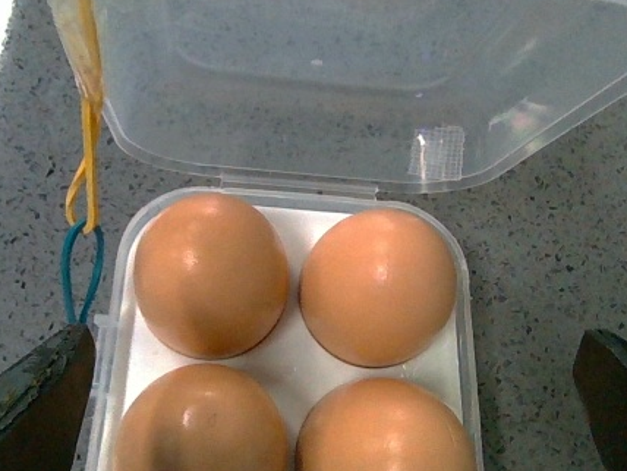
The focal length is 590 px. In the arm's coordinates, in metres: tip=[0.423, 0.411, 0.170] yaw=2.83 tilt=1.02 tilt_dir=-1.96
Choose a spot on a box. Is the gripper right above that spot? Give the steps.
Box: at (463, 339)
Where the gripper would land: (279, 398)
Offset right in the image ≈ 0.052 m
Offset up in the image ≈ 0.019 m
Image right, in the arm's axes = (cos(yaw), sin(yaw)) = (cos(2.83), sin(2.83)) = (-0.952, 0.307)
Image up, in the arm's axes = (-sin(yaw), cos(yaw)) = (-0.307, -0.952)
Move = offset right × image right + offset up × image up = 0.052 × (-0.952, 0.307) + 0.019 × (-0.307, -0.952) = (-0.055, -0.002) m
Target = tip + move = (0.423, 0.411) + (-0.055, -0.002) = (0.368, 0.409) m
Length of the move = √((-0.055)² + (-0.002)²) = 0.055 m
Lined up (within 0.02 m)? 0.055 ≥ 0.02, so no
